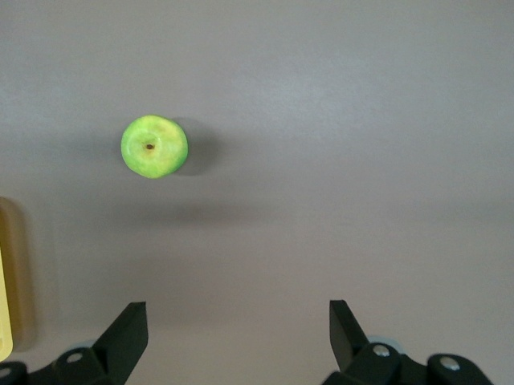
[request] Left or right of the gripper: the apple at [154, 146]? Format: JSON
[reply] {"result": "left"}
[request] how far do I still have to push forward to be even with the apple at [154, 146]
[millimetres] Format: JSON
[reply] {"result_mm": 225}
